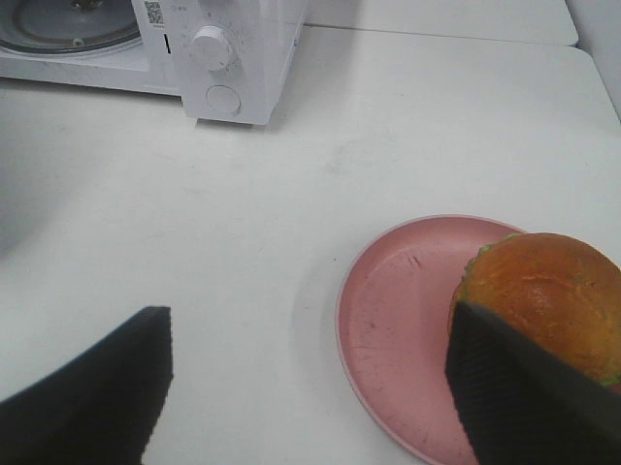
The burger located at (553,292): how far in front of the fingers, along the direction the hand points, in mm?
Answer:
143
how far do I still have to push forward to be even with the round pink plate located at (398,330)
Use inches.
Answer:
8.6
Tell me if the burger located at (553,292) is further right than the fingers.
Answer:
yes
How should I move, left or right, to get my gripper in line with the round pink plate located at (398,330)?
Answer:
right
